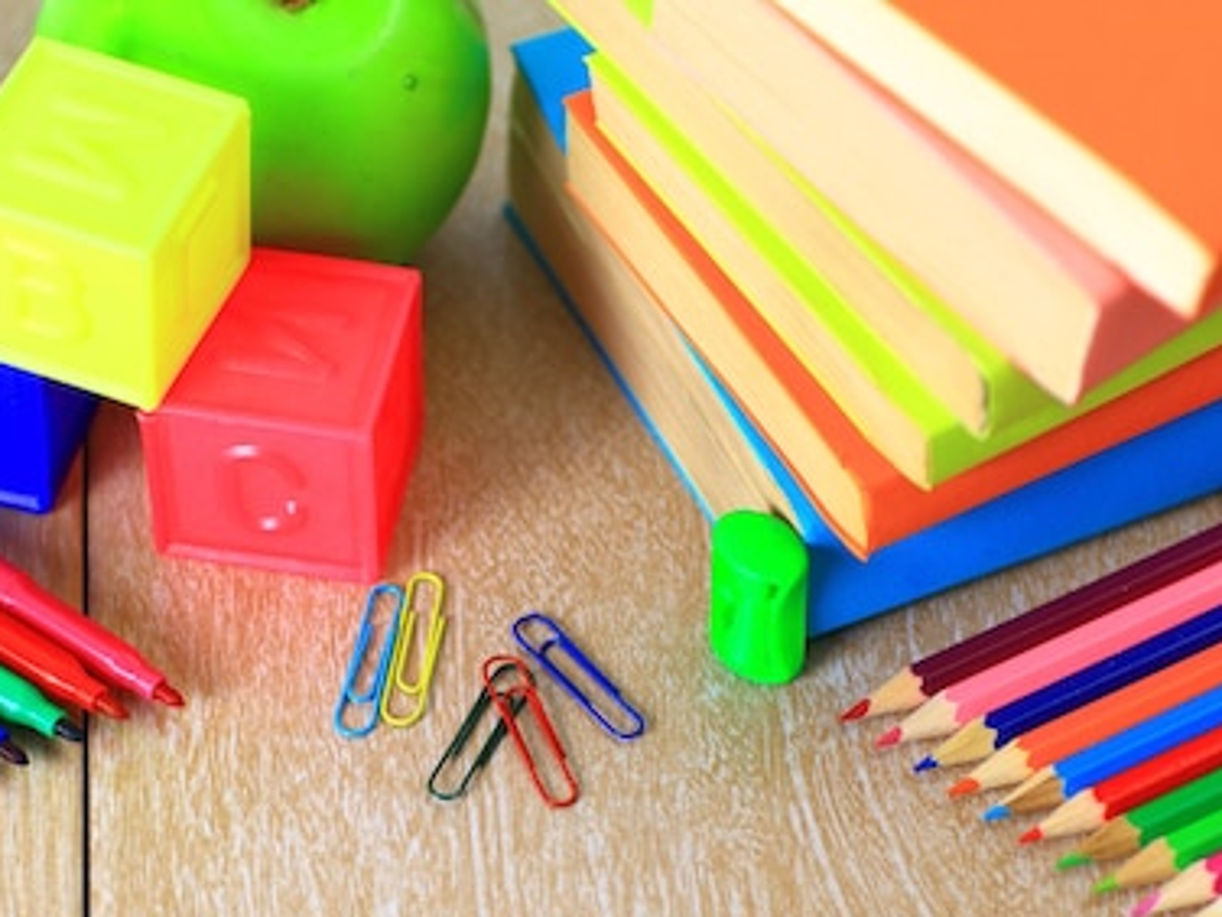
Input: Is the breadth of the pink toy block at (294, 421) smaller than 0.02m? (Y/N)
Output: N.
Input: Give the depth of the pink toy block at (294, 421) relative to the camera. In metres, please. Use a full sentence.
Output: The pink toy block at (294, 421) is at a depth of 0.681m.
